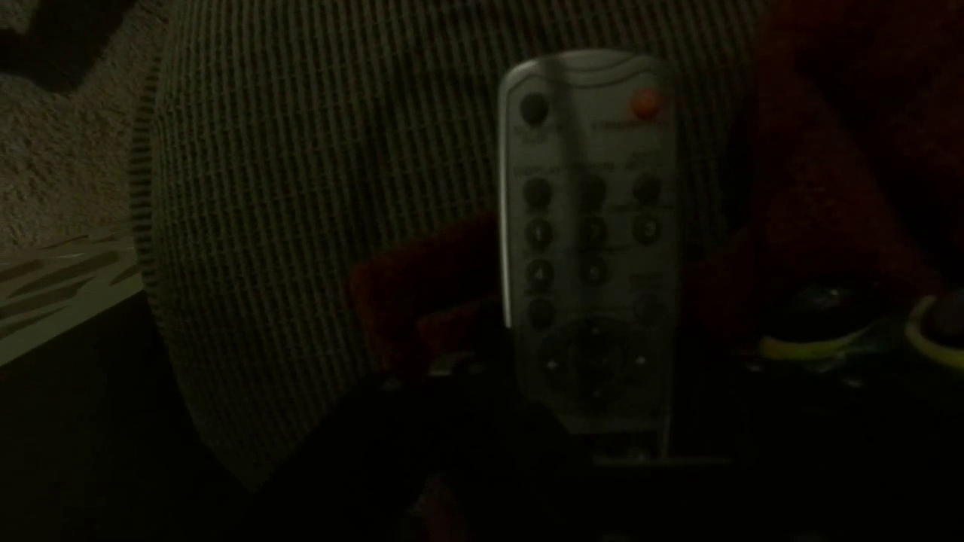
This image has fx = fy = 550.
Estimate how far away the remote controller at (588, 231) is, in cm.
14.5
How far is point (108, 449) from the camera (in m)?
0.25
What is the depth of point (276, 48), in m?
0.21
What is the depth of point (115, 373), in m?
0.26
